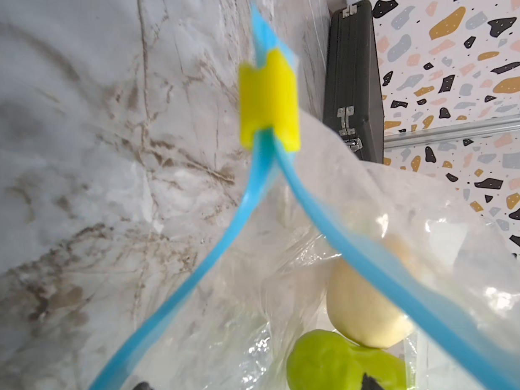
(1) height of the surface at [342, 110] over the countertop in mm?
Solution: 30 mm
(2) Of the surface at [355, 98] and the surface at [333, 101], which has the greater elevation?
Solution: the surface at [355, 98]
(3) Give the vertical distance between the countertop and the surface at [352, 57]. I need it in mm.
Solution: 40 mm
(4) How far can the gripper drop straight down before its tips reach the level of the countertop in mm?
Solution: 67 mm
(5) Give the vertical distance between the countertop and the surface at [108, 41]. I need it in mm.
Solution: 0 mm
